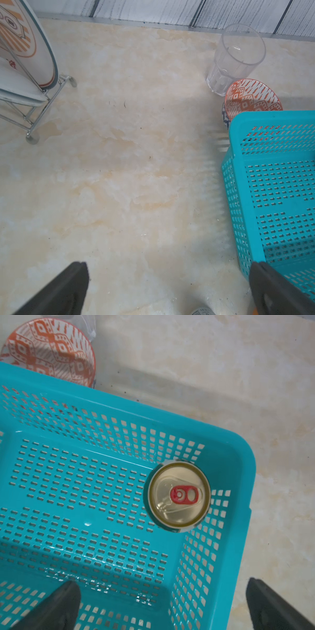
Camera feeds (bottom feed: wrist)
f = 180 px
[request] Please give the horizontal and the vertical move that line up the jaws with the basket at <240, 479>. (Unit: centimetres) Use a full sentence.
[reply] To aim the arm at the basket at <240, 479>, jog it 7.3 centimeters to the right and 1.3 centimeters up.
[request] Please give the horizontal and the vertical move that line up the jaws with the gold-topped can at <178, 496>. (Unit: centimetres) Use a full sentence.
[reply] To aim the arm at the gold-topped can at <178, 496>, jog it 1.2 centimeters to the right and 0.8 centimeters up.
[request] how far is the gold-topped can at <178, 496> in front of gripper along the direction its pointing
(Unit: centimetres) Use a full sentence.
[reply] The gripper's remaining advance to be level with the gold-topped can at <178, 496> is 7.0 centimeters.
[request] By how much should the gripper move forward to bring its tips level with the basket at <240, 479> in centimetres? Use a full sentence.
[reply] For the fingertips to be even with the basket at <240, 479>, the arm must advance 9.2 centimeters.
